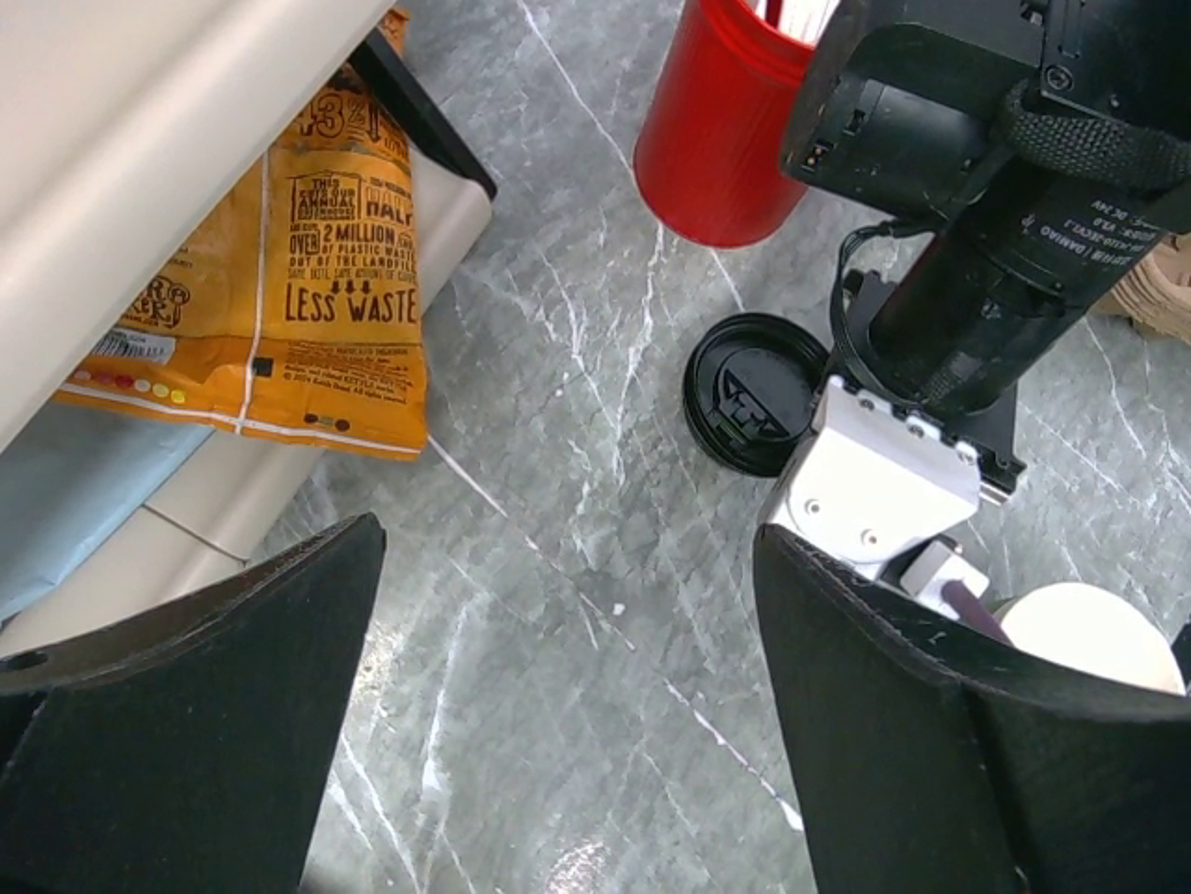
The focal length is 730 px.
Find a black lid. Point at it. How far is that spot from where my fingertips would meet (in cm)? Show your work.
Where the fingertips would meet: pixel (564, 538), depth ≈ 14.9 cm
Black lid: pixel (754, 371), depth ≈ 41.0 cm
Ahead = object depth − fingertip depth = 41.0 − 14.9 = 26.1 cm
Right of the fingertips ≈ 9.7 cm
Down from the fingertips ≈ -6.3 cm
Distance = √(ahead² + right² + down²) = √(26.1² + 9.7² + (-6.3)²) = 28.5 cm
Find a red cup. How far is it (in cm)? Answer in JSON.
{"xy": [713, 181], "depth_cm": 39.4}
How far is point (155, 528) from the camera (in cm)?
32.8
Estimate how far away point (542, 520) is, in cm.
38.7
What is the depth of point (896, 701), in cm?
8.0
